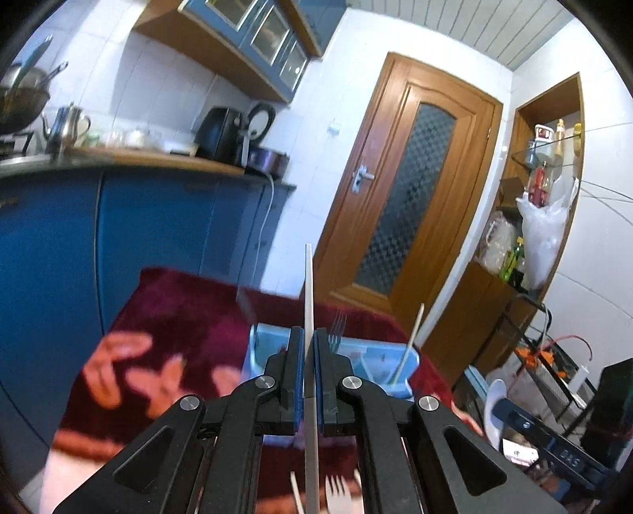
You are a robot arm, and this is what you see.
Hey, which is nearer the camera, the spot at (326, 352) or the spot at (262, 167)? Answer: spot at (326, 352)
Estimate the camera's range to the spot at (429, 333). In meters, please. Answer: 1.40
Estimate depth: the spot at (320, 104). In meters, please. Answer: 1.32
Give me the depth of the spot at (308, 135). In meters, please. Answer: 1.39
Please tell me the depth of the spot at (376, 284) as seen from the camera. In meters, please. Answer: 1.55
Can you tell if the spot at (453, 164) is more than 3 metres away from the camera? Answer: no
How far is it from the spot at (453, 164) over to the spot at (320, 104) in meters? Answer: 0.92
